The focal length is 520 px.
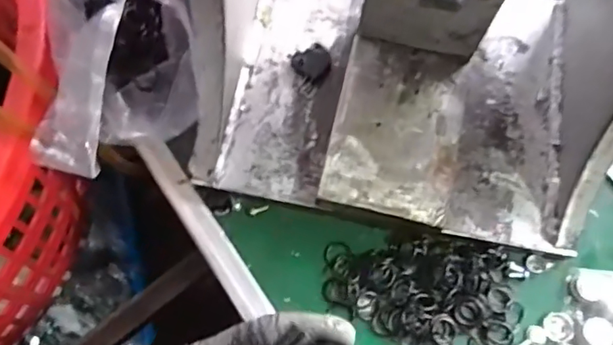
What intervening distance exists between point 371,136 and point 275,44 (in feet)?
0.345

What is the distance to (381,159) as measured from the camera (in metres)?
0.334

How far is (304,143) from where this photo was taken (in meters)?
0.358

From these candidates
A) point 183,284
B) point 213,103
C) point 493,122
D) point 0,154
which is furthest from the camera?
point 183,284

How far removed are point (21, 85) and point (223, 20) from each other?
0.410ft

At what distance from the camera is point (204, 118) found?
33.1cm

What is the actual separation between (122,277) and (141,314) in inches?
9.66

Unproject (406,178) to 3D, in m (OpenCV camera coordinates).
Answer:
(0.064, 0.004, 0.330)

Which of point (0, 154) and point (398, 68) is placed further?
point (398, 68)

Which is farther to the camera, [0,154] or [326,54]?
[326,54]

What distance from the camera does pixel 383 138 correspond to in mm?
339

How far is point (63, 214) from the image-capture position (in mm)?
461

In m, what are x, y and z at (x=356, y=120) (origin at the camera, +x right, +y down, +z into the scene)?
(0.033, -0.035, 0.342)

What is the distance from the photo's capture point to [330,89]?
370mm

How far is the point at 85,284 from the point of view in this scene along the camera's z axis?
0.755m

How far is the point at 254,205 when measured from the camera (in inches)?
13.93

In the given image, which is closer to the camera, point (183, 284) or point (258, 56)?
point (258, 56)

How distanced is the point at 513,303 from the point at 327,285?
0.121 metres

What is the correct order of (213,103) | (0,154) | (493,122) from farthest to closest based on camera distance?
(493,122) → (213,103) → (0,154)

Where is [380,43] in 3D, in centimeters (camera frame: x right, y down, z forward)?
(5.2, -9.0, 36.2)

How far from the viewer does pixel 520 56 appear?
383 mm

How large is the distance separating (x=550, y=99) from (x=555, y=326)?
157 mm

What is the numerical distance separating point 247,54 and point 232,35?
63 millimetres
